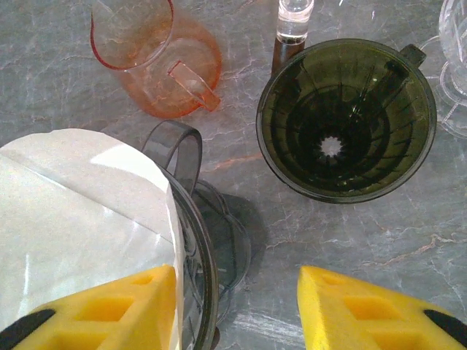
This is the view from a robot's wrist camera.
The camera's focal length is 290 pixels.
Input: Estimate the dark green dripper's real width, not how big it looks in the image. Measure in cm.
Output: 10.5 centimeters.
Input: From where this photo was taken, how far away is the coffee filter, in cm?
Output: 11.0 centimeters.
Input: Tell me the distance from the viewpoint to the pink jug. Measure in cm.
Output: 21.3 centimeters.
